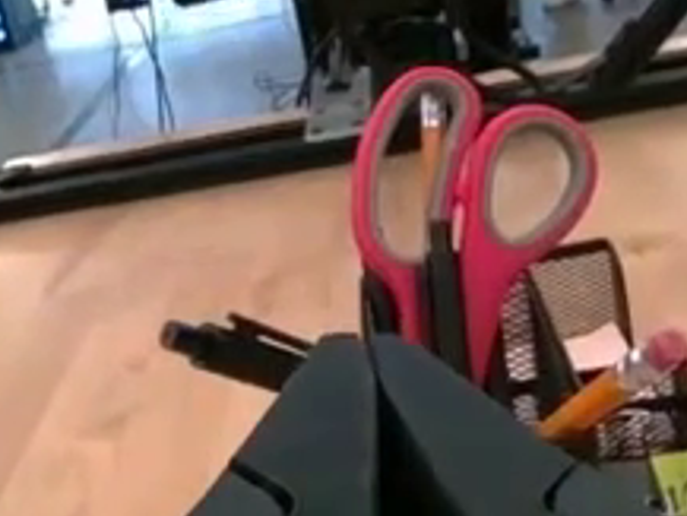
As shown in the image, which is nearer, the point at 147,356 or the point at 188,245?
the point at 147,356

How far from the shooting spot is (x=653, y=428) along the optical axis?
34.7 centimetres

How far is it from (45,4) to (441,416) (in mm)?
5336

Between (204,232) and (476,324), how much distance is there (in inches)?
15.94

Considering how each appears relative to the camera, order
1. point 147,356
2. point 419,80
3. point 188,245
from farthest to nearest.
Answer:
1. point 188,245
2. point 147,356
3. point 419,80

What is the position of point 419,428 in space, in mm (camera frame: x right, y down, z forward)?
(6, 14, 85)

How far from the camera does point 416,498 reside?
3.29 inches

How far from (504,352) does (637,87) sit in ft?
1.594

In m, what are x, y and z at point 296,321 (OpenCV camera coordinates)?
(-0.026, 0.033, 0.540)

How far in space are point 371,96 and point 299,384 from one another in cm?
68.8

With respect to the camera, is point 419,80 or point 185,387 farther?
point 185,387

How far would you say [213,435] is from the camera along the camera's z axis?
45.5 cm

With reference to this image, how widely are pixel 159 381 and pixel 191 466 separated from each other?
3.17 inches

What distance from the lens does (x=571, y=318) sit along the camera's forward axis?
44.4cm

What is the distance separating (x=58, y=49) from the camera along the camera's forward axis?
5113 mm

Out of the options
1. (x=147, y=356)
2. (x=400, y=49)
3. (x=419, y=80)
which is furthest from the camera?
(x=400, y=49)

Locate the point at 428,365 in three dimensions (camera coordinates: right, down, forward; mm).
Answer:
(8, 10, 99)

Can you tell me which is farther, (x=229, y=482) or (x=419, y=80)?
(x=419, y=80)

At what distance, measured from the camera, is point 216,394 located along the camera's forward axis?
0.487 metres

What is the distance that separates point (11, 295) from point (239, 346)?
0.464 meters

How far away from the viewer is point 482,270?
0.302 m

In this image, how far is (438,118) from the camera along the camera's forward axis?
0.332m

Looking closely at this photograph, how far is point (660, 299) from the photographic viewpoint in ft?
1.619
